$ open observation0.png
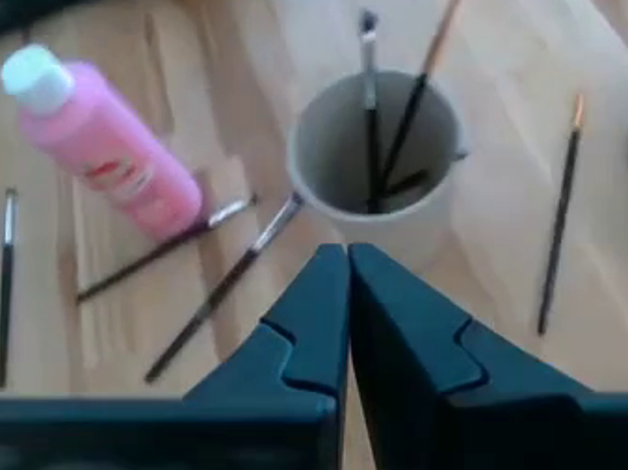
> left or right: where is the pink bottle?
Left.
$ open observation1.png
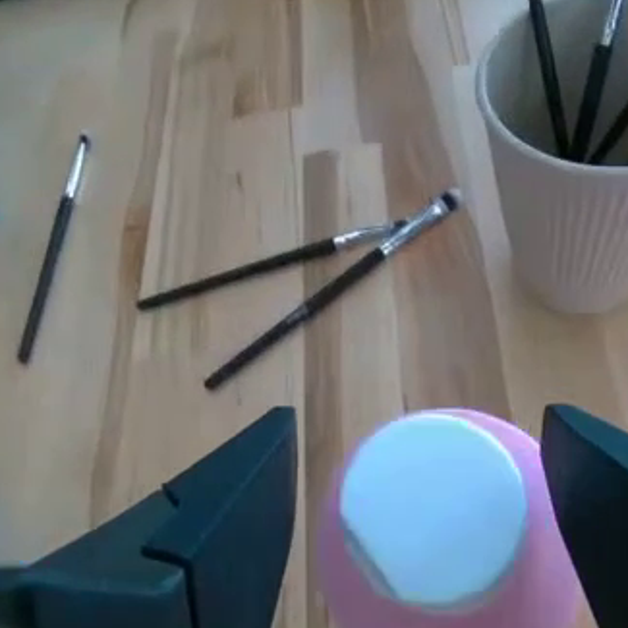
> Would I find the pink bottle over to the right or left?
Right.
